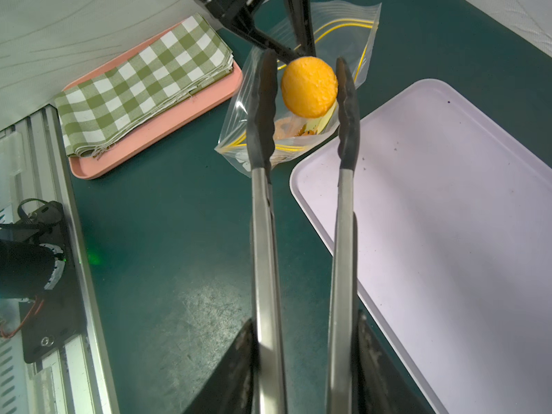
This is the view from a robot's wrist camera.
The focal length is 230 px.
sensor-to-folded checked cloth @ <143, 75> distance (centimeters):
45.6
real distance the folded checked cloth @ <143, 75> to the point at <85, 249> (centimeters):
29.8
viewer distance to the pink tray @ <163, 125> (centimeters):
41.4
